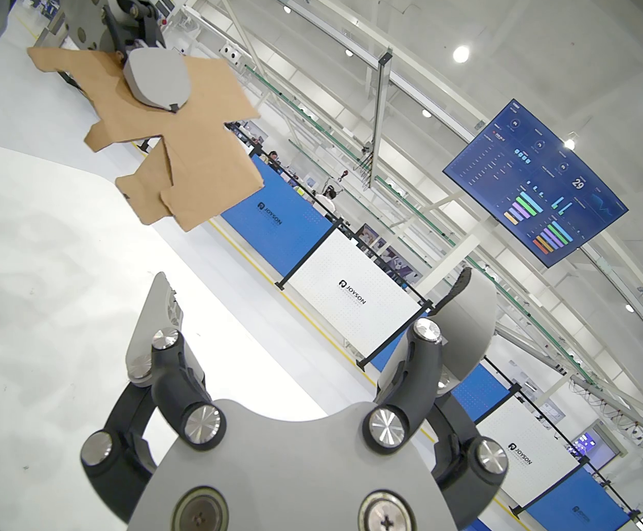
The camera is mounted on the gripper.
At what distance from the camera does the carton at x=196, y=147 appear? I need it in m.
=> Along the camera's viewing axis, the carton at x=196, y=147 is 0.21 m out.
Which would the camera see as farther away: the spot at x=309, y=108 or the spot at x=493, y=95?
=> Comparing the spot at x=493, y=95 and the spot at x=309, y=108, the more distant object is the spot at x=309, y=108.
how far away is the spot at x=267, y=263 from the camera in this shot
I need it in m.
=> Judging by eye, the spot at x=267, y=263 is 3.16 m from the camera.
